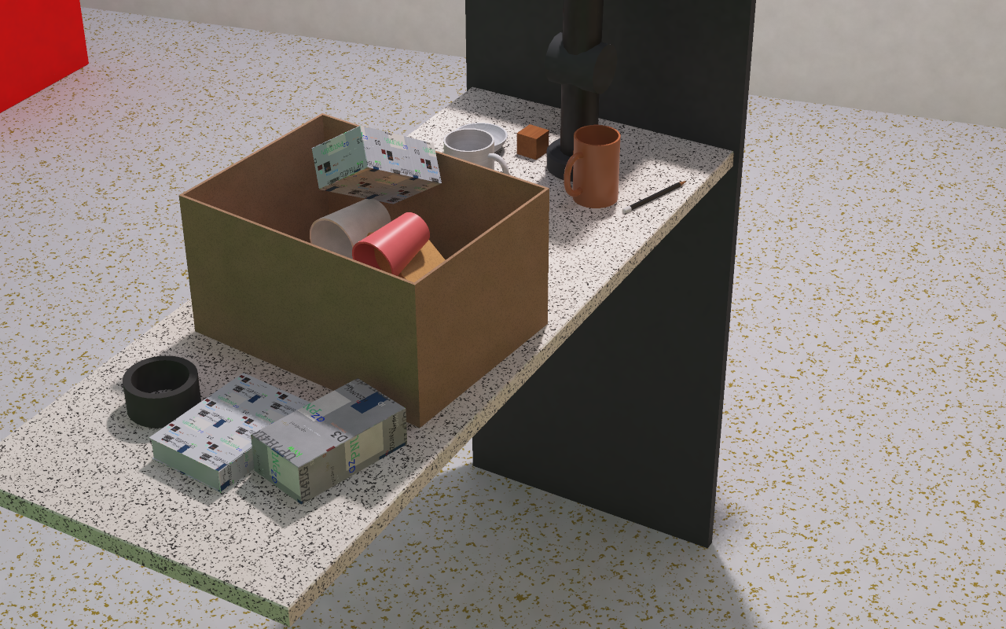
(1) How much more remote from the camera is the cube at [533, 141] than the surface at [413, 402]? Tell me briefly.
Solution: Something like 0.62 m.
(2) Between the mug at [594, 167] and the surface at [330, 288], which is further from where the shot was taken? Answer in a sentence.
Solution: That's the mug at [594, 167].
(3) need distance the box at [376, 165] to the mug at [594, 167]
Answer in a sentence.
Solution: My estimate is 0.51 m.
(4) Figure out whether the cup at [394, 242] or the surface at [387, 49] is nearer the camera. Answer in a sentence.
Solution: That's the cup at [394, 242].
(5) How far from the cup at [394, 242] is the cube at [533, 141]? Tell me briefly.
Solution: Close to 0.66 m.
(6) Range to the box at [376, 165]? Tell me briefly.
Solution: About 2.30 m from the camera.
